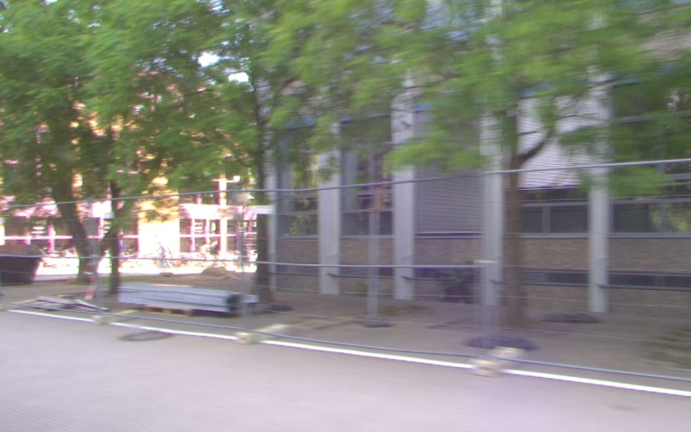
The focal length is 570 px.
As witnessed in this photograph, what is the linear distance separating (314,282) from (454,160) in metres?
13.2

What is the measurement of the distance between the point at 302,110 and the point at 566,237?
7.91 metres

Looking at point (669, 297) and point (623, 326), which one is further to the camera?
point (669, 297)

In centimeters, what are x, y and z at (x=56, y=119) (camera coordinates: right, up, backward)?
(-636, 204, -1390)

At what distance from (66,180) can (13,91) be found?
2662mm

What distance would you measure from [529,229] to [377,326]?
7127mm

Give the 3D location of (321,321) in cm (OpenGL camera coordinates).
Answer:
(-37, -168, -957)

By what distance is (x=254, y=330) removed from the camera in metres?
8.81

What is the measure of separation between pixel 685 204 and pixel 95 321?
471 inches

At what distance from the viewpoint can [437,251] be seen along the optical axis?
51.5ft

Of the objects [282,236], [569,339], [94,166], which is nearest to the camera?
[569,339]

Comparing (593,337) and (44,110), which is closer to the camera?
(593,337)

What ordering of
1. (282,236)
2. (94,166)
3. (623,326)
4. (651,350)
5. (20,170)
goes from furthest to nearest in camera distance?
(282,236) > (94,166) > (20,170) > (623,326) > (651,350)

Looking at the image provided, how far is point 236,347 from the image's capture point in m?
7.65

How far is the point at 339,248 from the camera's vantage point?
58.6ft

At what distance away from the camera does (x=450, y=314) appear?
10260 mm

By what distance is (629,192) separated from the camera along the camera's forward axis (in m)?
5.30

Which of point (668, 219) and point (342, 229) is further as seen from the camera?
point (342, 229)

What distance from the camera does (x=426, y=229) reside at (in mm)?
15978

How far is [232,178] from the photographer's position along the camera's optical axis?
9676 mm

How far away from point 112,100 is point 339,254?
29.7 ft

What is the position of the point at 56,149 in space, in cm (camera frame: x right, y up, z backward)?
(-633, 139, -1377)

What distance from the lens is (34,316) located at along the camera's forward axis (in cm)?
1123
